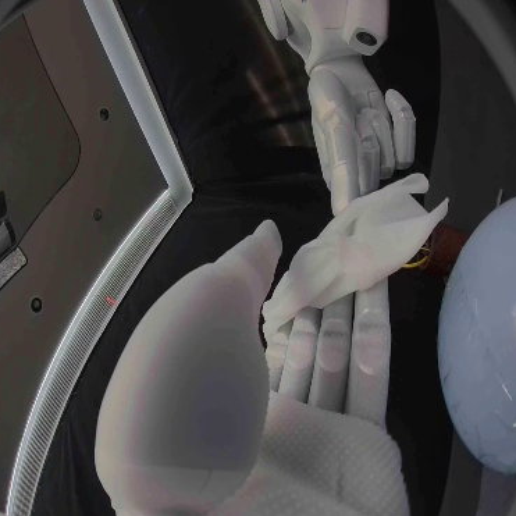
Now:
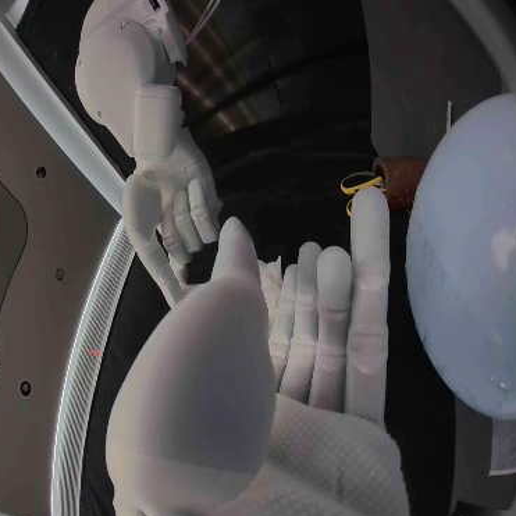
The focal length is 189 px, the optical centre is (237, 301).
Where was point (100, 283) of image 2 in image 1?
[133, 239]
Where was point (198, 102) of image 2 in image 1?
[264, 108]
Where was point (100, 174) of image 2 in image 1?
[158, 139]
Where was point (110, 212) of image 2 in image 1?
[159, 180]
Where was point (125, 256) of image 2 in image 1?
[163, 223]
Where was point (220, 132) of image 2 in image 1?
[277, 143]
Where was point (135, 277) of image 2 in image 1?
[168, 245]
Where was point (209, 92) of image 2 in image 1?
[276, 102]
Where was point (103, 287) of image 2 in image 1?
[135, 244]
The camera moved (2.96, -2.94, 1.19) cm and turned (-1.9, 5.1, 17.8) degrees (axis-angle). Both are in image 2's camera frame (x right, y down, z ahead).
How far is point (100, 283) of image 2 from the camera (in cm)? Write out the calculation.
Same point in image 1: (133, 239)
Lens distortion: too large to triangulate
Depth ≈ 109.0 cm
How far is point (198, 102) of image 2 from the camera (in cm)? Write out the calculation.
Same point in image 1: (264, 108)
Lens distortion: too large to triangulate
Depth ≈ 84.8 cm
